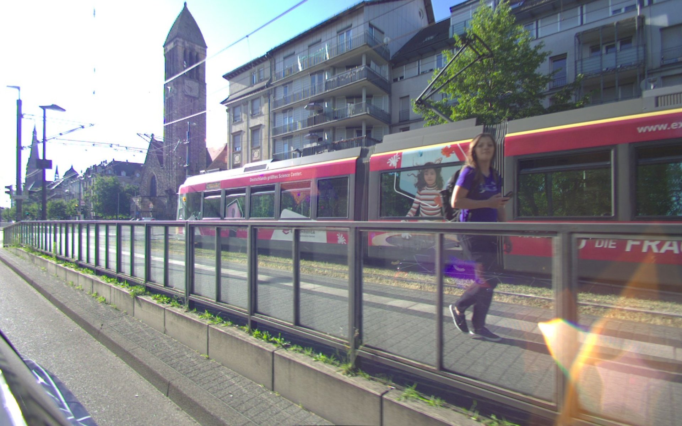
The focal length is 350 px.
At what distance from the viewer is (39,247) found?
1002cm

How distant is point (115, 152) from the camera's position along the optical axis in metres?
24.2

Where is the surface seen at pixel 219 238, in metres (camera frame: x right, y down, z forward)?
(-4.76, 1.07, 14.51)

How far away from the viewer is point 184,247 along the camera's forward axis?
17.1 meters

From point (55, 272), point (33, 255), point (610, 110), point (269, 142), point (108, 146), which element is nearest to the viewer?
point (610, 110)

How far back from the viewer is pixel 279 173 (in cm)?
1206

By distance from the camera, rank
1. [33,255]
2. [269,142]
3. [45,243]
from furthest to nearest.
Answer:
[269,142]
[33,255]
[45,243]

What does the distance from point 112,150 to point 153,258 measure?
63.0 feet

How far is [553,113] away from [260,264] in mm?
7941

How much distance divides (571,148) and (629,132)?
2.70ft

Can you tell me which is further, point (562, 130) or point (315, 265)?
point (315, 265)

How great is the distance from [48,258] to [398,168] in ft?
30.0

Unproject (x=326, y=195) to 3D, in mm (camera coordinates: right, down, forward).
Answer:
(-262, -460, 10467)

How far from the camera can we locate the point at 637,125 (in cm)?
578

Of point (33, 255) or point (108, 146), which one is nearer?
point (33, 255)

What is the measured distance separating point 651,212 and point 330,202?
9.14 meters

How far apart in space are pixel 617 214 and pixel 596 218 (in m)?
0.07

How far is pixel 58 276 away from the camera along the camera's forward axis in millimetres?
7752

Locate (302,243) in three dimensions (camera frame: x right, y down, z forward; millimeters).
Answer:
(-1057, 967, 11126)

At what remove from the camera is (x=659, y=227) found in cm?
131

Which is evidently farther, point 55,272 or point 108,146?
point 108,146

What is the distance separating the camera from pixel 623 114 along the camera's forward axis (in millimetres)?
5985

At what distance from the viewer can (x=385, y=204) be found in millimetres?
9117
